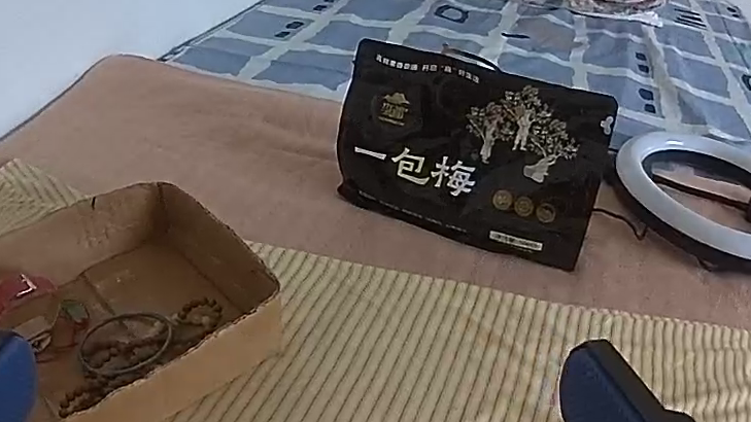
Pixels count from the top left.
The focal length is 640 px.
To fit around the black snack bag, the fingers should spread 15.3 cm.
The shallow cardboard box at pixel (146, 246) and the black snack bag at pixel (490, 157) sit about 29.8 cm from each other.
